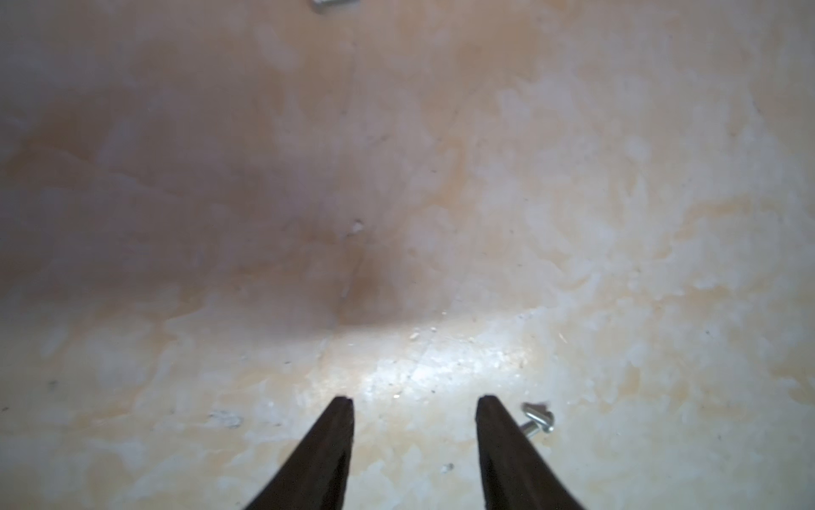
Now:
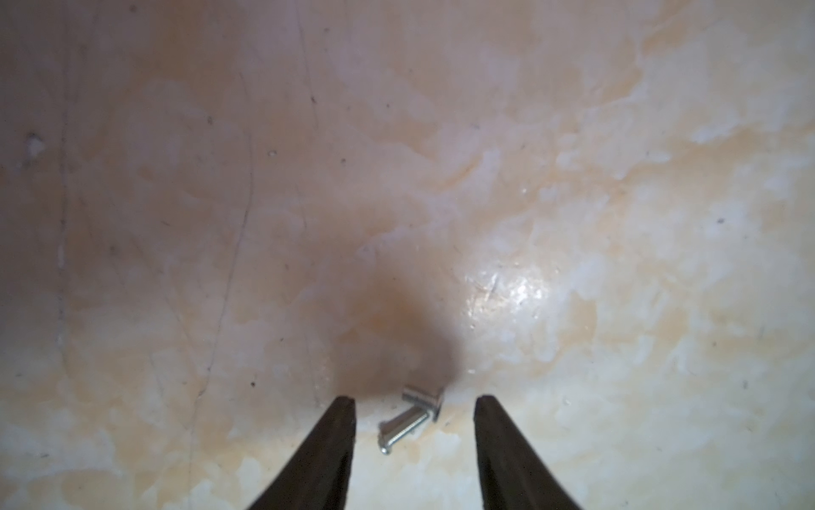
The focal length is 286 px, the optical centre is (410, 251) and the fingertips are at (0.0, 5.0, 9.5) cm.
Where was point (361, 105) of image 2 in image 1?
[535, 239]
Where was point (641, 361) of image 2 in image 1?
[662, 411]
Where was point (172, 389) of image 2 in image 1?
[381, 387]
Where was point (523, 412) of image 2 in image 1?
[592, 436]
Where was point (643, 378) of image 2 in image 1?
[662, 424]
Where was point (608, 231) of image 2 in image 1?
[650, 328]
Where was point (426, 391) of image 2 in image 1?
[540, 413]
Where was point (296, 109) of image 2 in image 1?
[501, 234]
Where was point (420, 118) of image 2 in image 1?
[563, 250]
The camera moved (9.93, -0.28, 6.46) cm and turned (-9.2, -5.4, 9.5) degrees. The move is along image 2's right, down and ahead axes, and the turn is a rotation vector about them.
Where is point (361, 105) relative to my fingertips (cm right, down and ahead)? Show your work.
In image 1: (535, 239)
Lens distortion: small
With the camera's turn undone = (535, 239) rotated by (9.2, 5.4, -9.5) degrees = (564, 166)
Shift in x = 564 − 361 = 203 px
Pixels from centre = 564 − 410 = 154 px
Depth = (focal length × move right − pixels from centre × move ahead) ÷ shift = (286 × 9.93 − 154 × 6.46) ÷ 203 = (2839.98 − 994.84) ÷ 203 = 1845.14 ÷ 203 = 9.1 cm
Right of the camera ≈ -1.6 cm
Down from the camera ≈ -4.3 cm
Offset = (right, down, depth) − fingertips = (-1.6, -4.3, 9.1) − (0.0, 5.0, 9.5) = (-1.6, -9.3, -0.4) cm
Is that point where the fingertips would close? no
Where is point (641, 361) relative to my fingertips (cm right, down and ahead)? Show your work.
In image 1: (662, 411)
Lens distortion: small
With the camera's turn undone = (662, 411) rotated by (9.2, 5.4, -9.5) degrees = (716, 322)
Shift in x = 716 − 641 = 75 px
Pixels from centre = 716 − 410 = 306 px
Depth = (focal length × move right − pixels from centre × move ahead) ÷ shift = (286 × 9.93 − 306 × 6.46) ÷ 75 = (2839.98 − 1976.76) ÷ 75 = 863.22 ÷ 75 = 11.5 cm
Right of the camera ≈ 9.3 cm
Down from the camera ≈ 4.1 cm
Offset = (right, down, depth) − fingertips = (9.3, 4.1, 11.5) − (0.0, 5.0, 9.5) = (9.3, -0.9, 2.0) cm
Is that point where the fingertips would close? no
